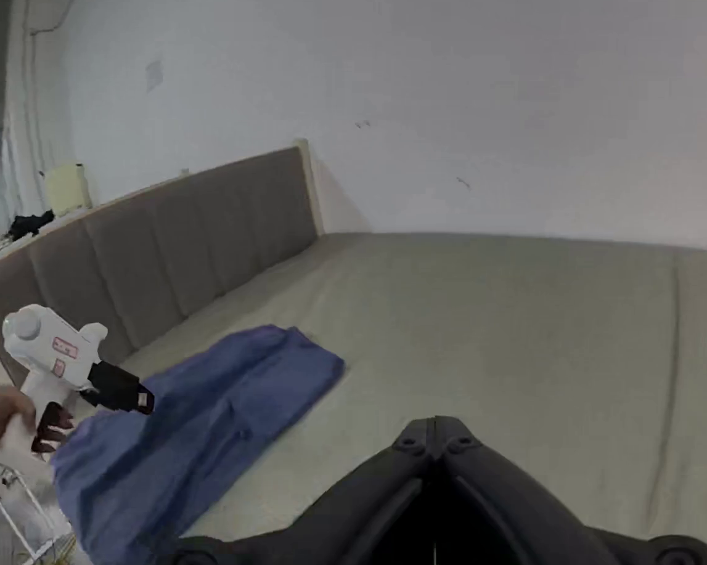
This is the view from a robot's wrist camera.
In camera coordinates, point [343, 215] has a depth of 1315mm.
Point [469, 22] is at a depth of 769mm.
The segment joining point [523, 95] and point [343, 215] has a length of 766mm.
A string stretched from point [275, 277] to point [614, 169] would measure 1019mm.
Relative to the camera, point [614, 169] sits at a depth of 730mm.
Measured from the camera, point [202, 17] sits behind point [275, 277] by 234mm.
